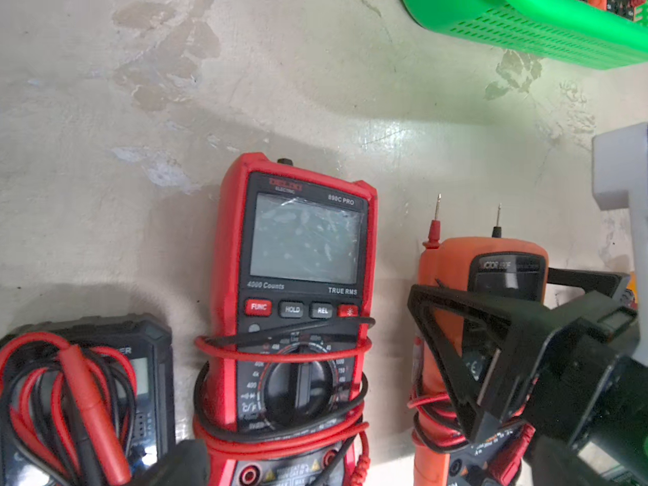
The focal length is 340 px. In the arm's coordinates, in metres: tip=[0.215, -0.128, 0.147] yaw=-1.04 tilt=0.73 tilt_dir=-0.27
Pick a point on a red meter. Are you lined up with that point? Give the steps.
Red meter: pixel (294, 335)
Where the gripper would land if lowered vertically: (280, 378)
Error right in the picture ≈ 0.006 m
Error up in the picture ≈ 0.018 m
Picture right, in the arm's axes = (cos(yaw), sin(yaw)) = (cos(-1.04), sin(-1.04)) = (0.506, -0.862)
Picture up, in the arm's axes = (-sin(yaw), cos(yaw)) = (0.862, 0.506)
Move = error right × picture right + error up × picture up = 0.006 × (0.506, -0.862) + 0.018 × (0.862, 0.506) = (0.019, 0.004) m
Target = tip + move = (0.215, -0.128) + (0.019, 0.004) = (0.234, -0.124) m
Distance to move = √(0.019² + 0.004²) = 0.019 m
Lined up (within 0.02 m)? 0.019 < 0.02, so yes
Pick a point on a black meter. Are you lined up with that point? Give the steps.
Black meter: pixel (141, 341)
Where the gripper would land if lowered vertically: (280, 378)
Error right in the picture ≈ -0.055 m
Error up in the picture ≈ 0.019 m
Picture right, in the arm's axes = (cos(yaw), sin(yaw)) = (cos(-1.04), sin(-1.04)) = (0.506, -0.862)
Picture up, in the arm's axes = (-sin(yaw), cos(yaw)) = (0.862, 0.506)
Move = error right × picture right + error up × picture up = -0.055 × (0.506, -0.862) + 0.019 × (0.862, 0.506) = (-0.011, 0.057) m
Target = tip + move = (0.215, -0.128) + (-0.011, 0.057) = (0.204, -0.071) m
Distance to move = √((-0.011)² + 0.057²) = 0.058 m
Lined up (within 0.02 m)? 0.058 ≥ 0.02, so no
